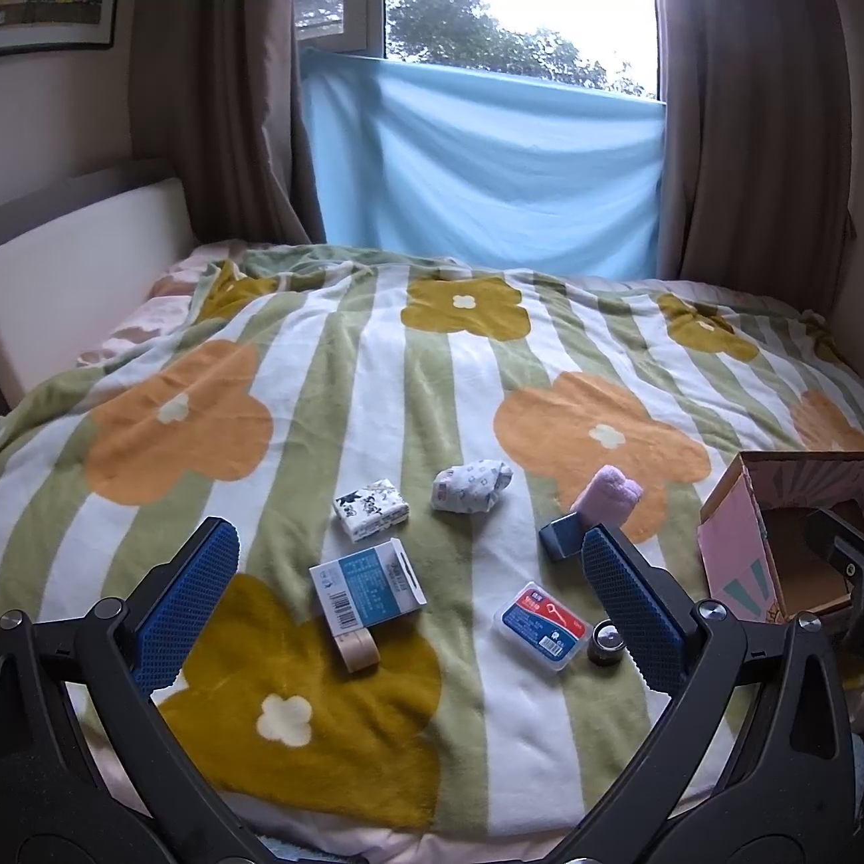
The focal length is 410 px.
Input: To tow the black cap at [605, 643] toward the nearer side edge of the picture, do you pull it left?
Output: no
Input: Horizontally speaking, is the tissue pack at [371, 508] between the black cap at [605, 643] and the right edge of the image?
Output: no
